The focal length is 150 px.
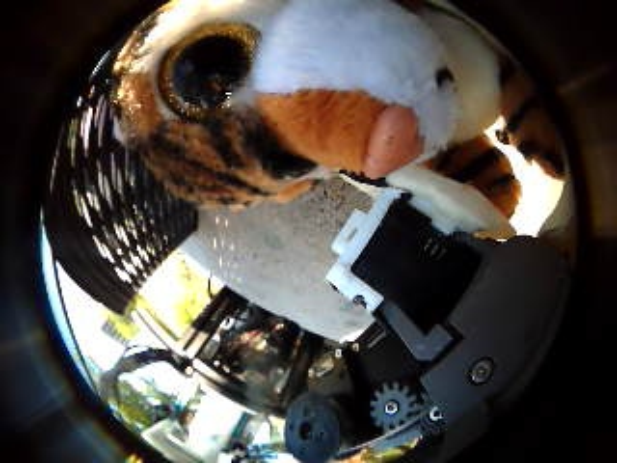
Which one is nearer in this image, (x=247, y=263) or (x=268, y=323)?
(x=247, y=263)

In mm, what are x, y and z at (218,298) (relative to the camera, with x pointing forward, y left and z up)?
(282, 201, -159)

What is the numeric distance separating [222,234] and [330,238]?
120 mm

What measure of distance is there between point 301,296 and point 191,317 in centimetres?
213.8

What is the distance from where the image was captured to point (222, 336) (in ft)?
1.210

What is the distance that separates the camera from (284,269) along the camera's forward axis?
0.487ft

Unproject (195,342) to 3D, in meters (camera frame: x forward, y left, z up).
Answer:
(0.192, 0.221, -0.226)

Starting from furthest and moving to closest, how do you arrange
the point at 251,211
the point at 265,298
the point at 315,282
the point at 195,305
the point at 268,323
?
the point at 195,305 → the point at 268,323 → the point at 265,298 → the point at 315,282 → the point at 251,211

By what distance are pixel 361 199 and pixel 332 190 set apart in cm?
1.9

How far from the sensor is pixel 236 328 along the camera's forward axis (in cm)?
38.9

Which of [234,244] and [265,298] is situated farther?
[265,298]

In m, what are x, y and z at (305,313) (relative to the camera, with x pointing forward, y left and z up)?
(0.192, 0.003, -0.123)

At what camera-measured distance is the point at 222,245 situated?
164 mm

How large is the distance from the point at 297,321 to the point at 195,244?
0.671 feet

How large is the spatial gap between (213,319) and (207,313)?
0.018m

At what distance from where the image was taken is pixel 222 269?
0.657ft

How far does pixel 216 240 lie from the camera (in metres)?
0.162

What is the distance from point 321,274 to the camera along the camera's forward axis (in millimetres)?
136

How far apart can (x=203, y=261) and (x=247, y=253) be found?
0.130m

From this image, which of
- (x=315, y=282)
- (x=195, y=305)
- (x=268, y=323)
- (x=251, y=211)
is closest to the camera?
(x=251, y=211)

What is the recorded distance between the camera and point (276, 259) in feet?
0.472

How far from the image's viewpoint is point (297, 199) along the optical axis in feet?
0.336

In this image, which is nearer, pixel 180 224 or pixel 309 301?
pixel 180 224
